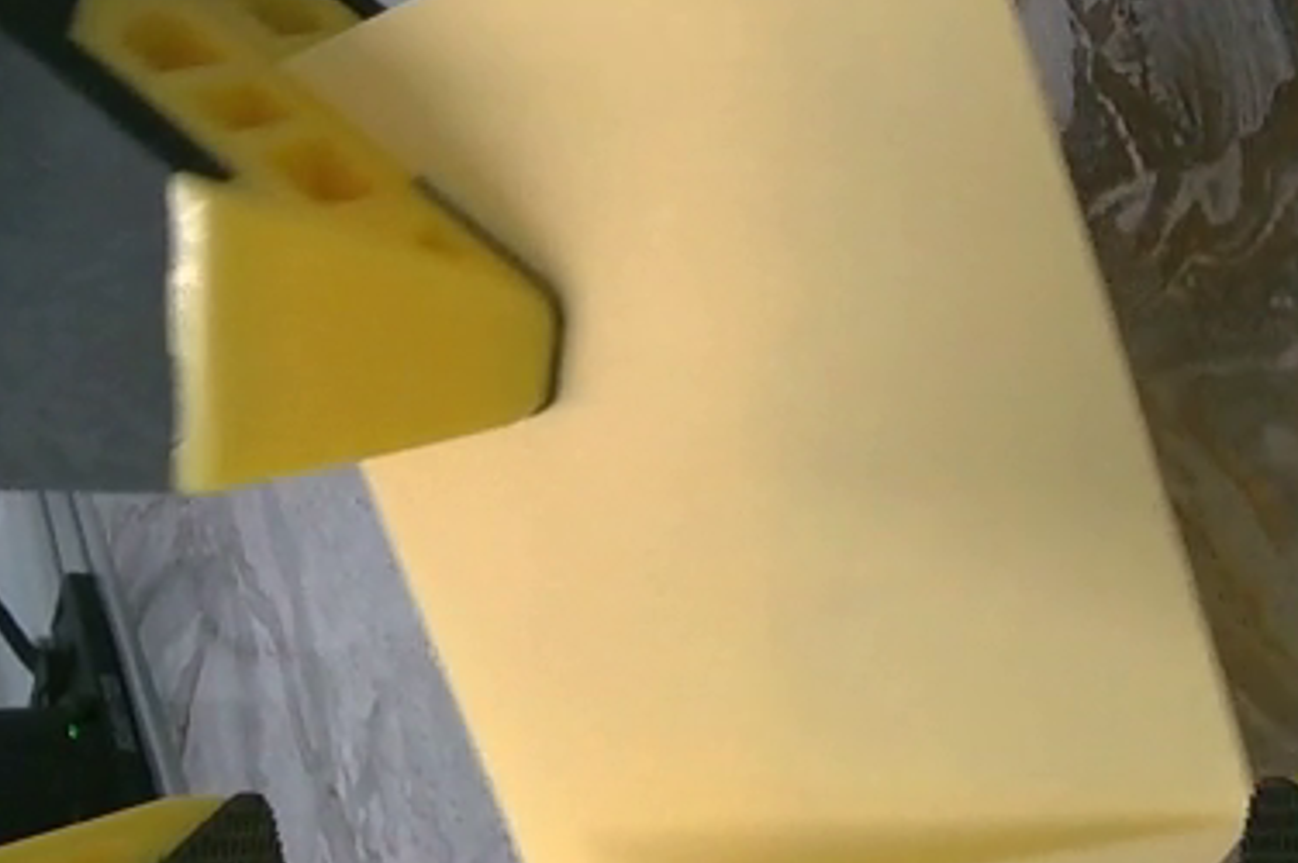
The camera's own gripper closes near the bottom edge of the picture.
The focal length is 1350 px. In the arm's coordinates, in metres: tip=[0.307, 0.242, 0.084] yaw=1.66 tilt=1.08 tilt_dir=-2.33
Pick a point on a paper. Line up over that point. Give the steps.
Paper: at (816, 623)
Where the gripper would land: (1209, 812)
Error right in the picture ≈ -0.029 m
Error up in the picture ≈ 0.019 m
Picture right, in the arm's axes = (cos(yaw), sin(yaw)) = (cos(1.66), sin(1.66)) = (-0.089, 0.996)
Picture up, in the arm's axes = (-sin(yaw), cos(yaw)) = (-0.996, -0.089)
Move = error right × picture right + error up × picture up = -0.029 × (-0.089, 0.996) + 0.019 × (-0.996, -0.089) = (-0.016, -0.031) m
New position = tip + move = (0.307, 0.242) + (-0.016, -0.031) = (0.291, 0.211) m
Length of the move = √((-0.016)² + (-0.031)²) = 0.035 m
Lined up to begin with (within 0.02 m)? 0.035 ≥ 0.02, so no
